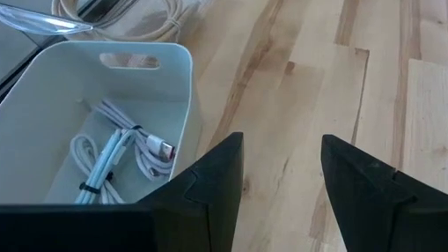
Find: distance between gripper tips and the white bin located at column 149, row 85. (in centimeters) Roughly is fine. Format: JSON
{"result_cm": 23}
